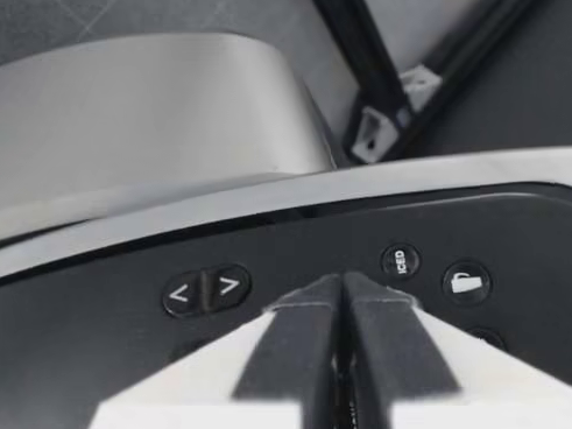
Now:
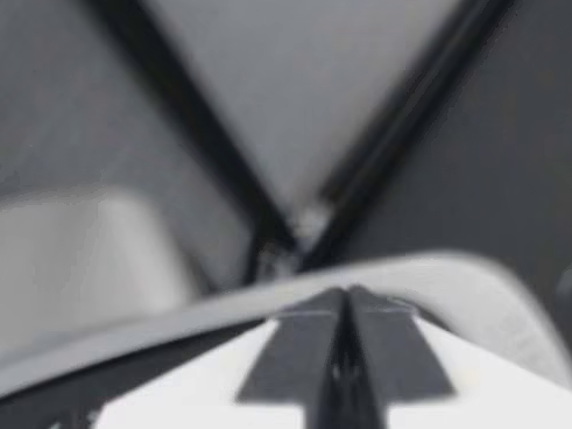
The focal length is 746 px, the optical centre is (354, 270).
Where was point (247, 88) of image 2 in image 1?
out of view
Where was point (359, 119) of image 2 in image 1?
out of view
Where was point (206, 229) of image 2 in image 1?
[314, 74]
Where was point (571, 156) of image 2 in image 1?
out of view
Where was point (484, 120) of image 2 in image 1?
out of view
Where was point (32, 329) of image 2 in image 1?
[139, 176]
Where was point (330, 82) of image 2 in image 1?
out of view
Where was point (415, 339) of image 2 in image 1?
on the gripper
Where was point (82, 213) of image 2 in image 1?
[198, 48]
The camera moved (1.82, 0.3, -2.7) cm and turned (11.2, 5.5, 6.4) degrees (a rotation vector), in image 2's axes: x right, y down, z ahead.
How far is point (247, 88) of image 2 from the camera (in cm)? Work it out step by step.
Same point in image 1: out of view, so can't triangulate
Depth by eye ≈ 39.0 cm
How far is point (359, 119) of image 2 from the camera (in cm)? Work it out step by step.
Same point in image 1: out of view, so can't triangulate
Depth by eye ≈ 50.6 cm
